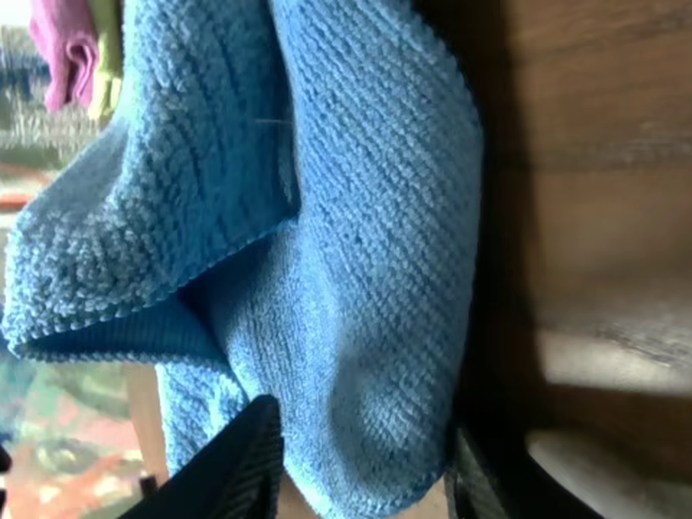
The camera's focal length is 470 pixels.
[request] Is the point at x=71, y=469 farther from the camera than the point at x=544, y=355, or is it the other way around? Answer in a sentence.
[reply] The point at x=71, y=469 lies farther out.
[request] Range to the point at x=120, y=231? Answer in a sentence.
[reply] The camera is 9.8 cm from the point at x=120, y=231.
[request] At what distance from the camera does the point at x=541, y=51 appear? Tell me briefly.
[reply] Approximately 7.1 cm.
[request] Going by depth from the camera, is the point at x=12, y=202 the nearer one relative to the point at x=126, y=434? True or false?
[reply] True
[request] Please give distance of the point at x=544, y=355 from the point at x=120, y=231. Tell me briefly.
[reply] Looks like 8.6 cm.
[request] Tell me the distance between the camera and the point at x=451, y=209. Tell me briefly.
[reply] Maybe 7.6 cm.
